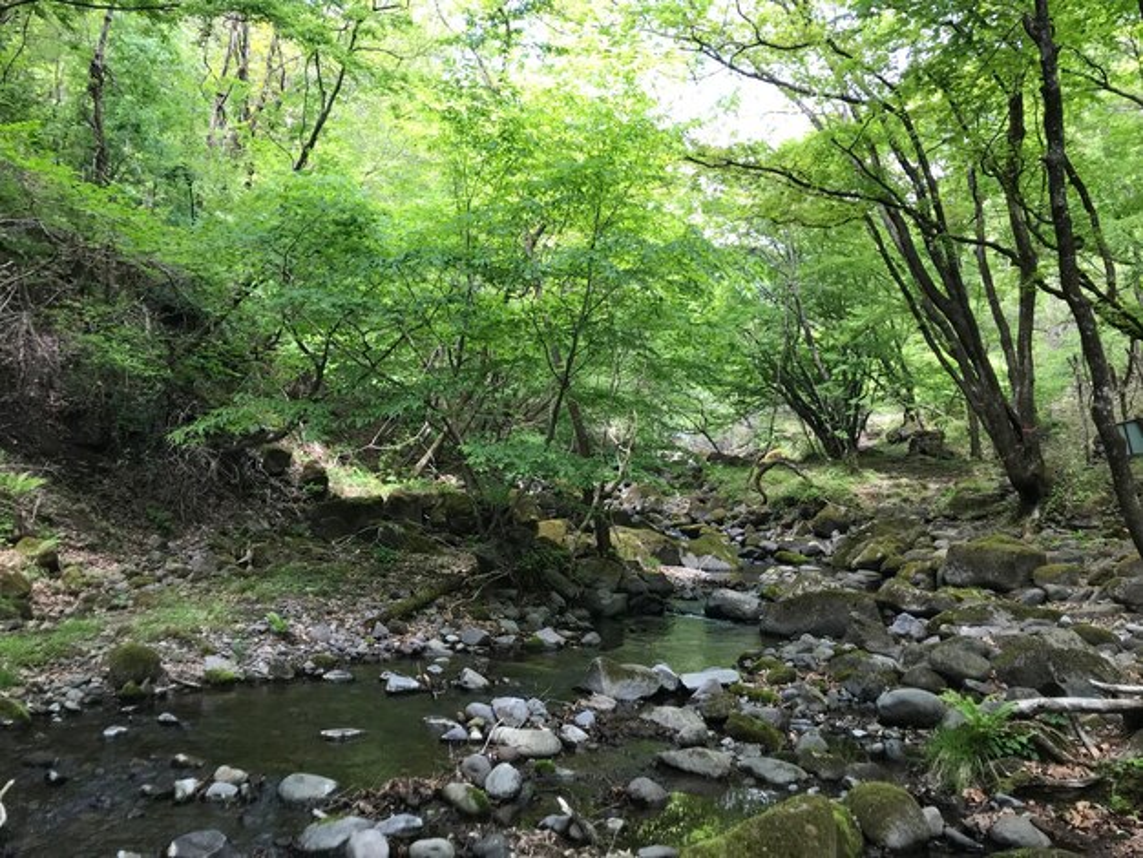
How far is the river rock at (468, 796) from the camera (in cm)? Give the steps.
Edge pixels: (443, 785), (489, 812)
Real size ≈ 33.2 cm
Size in the image = sqrt((489 - 443)^2 + (812 - 785)^2) = 53 px
Focal length ≈ 720 px
Depth = focal length * real size / size in the image = 720 * 33.2 / 53 = 451.0 cm
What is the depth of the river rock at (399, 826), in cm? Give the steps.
Edge pixels: (374, 825), (423, 825)
Real size ≈ 28.7 cm
Size in the image = 423 - 374 = 49 px
Depth = focal length * real size / size in the image = 720 * 28.7 / 49 = 421.7 cm
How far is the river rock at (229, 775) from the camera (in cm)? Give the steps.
Edge pixels: (213, 772), (249, 779)
Real size ≈ 23.7 cm
Size in the image = sqrt((249 - 213)^2 + (779 - 772)^2) = 37 px
Depth = focal length * real size / size in the image = 720 * 23.7 / 37 = 461.2 cm
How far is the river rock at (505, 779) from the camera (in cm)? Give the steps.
Edge pixels: (484, 782), (522, 782)
Real size ≈ 25.2 cm
Size in the image = 522 - 484 = 38 px
Depth = focal length * real size / size in the image = 720 * 25.2 / 38 = 477.5 cm
